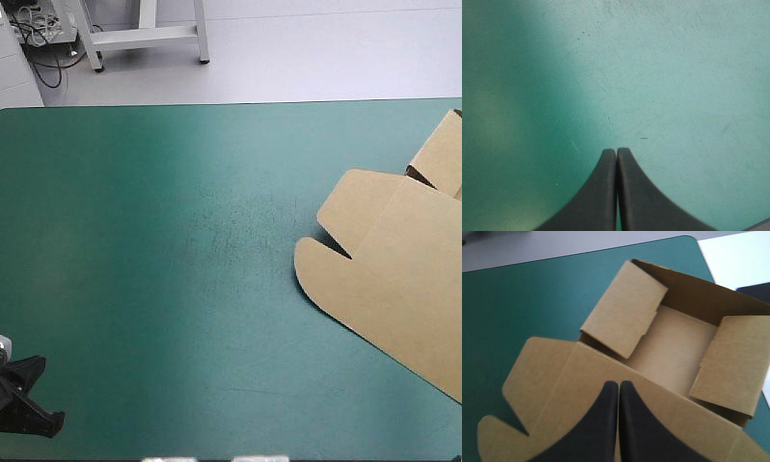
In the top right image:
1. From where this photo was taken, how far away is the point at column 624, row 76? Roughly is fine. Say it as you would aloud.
thirty-three centimetres
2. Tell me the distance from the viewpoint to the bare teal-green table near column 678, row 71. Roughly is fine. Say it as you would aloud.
thirty-three centimetres
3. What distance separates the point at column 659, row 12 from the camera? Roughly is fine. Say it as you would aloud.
thirty-seven centimetres
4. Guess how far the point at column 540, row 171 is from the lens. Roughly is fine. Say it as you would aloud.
twenty-nine centimetres
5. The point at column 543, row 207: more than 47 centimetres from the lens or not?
no
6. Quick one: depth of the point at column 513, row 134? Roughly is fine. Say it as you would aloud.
thirty-one centimetres
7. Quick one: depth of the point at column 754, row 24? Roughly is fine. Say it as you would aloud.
thirty-five centimetres
